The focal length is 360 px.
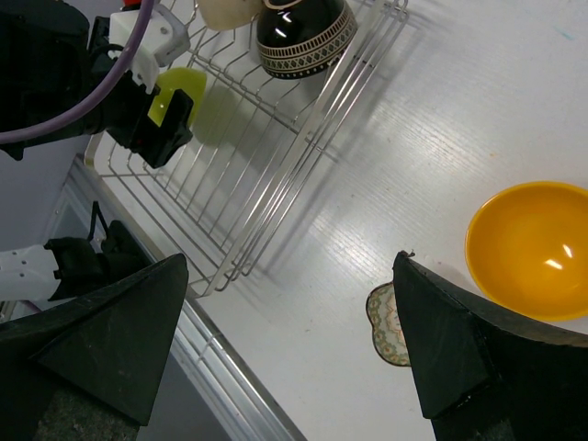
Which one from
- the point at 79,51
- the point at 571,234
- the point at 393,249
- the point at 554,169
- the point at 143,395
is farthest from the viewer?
the point at 393,249

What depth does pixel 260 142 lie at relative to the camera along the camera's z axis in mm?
501

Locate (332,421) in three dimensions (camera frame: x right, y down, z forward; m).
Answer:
(0.038, 0.247, 0.438)

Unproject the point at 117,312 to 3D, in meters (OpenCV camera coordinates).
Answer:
(-0.048, 0.025, 0.095)

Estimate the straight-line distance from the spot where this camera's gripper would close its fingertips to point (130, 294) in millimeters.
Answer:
64

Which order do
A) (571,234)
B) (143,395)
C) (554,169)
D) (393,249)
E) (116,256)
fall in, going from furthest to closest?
(116,256) > (393,249) > (554,169) > (571,234) > (143,395)

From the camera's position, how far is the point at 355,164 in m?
0.429

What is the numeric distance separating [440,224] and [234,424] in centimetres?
39.9

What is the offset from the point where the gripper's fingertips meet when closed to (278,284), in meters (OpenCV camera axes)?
(-0.024, 0.069, 0.332)

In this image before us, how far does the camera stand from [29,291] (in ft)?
1.523

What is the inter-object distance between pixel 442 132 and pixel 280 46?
188 mm

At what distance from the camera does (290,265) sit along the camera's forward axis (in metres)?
0.473

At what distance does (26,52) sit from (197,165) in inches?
12.23

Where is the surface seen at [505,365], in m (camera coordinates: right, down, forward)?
(0.038, 0.027, 0.066)

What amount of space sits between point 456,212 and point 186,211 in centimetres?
39.6

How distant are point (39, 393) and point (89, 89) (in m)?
0.313

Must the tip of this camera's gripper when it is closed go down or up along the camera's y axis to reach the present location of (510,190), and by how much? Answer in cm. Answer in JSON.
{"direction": "up", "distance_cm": 4.2}

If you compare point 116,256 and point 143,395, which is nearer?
point 143,395

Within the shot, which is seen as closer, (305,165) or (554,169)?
(554,169)

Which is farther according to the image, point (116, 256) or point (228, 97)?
point (116, 256)

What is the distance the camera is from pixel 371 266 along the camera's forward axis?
0.417 metres

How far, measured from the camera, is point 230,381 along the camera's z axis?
518 mm

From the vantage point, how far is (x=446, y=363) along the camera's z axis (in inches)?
3.67

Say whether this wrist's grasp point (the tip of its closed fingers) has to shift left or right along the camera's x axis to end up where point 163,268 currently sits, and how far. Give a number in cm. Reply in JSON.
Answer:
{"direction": "left", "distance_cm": 4.3}

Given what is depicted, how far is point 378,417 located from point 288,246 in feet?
0.745

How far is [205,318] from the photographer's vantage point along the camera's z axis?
548 millimetres

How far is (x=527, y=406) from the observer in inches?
2.42
